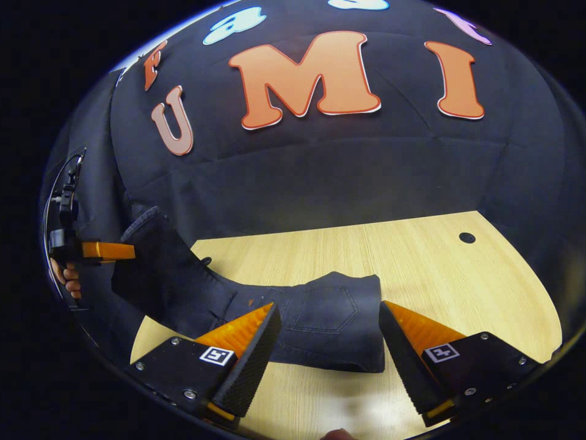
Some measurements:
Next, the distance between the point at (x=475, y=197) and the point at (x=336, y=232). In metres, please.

0.509 m

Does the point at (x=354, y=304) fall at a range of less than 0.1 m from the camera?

No

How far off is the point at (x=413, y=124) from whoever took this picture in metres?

0.355 m

